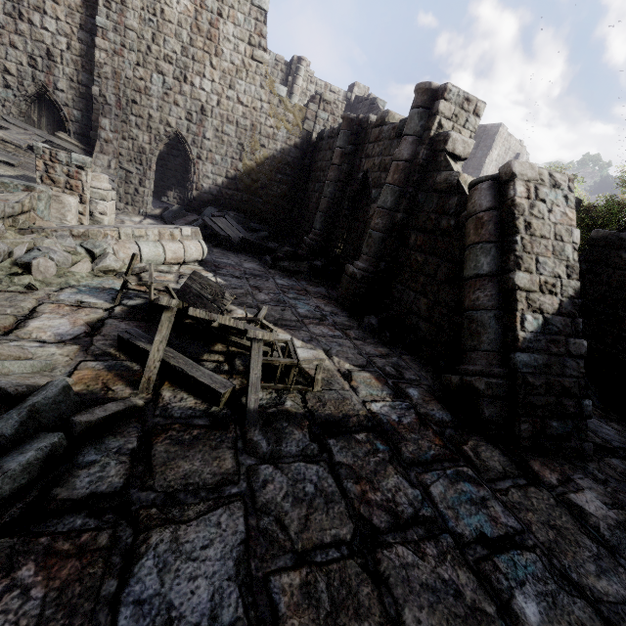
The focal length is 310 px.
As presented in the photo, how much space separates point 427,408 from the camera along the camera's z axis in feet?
16.7

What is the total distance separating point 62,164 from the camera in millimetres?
9258

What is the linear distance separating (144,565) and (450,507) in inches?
113

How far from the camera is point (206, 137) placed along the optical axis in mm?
14859

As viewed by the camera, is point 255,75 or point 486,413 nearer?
point 486,413

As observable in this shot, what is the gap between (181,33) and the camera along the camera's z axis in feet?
43.2

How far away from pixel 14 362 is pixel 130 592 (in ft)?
8.75

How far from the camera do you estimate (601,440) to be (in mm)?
5695

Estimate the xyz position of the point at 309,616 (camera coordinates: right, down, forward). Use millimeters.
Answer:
(-23, 2068, 2131)

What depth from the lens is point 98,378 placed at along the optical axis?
3736 millimetres

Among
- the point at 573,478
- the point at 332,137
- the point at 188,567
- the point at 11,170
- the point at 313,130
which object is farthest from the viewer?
the point at 313,130

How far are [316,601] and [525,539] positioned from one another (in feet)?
7.71

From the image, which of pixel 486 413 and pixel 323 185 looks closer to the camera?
pixel 486 413

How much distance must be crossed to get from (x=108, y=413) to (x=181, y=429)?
71 cm

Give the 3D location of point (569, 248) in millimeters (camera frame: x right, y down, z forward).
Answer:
(4454, -1111, 5430)

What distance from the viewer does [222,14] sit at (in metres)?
13.3

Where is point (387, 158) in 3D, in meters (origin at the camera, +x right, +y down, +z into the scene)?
(2.30, -4.74, 9.62)

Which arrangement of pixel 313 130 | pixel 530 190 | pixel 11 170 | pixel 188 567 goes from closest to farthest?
pixel 188 567 → pixel 530 190 → pixel 11 170 → pixel 313 130

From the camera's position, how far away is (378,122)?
34.0 ft

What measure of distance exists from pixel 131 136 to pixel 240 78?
557 cm

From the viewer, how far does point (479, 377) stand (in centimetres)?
494

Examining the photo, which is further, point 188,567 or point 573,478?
point 573,478

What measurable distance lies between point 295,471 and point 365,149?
11.0 m
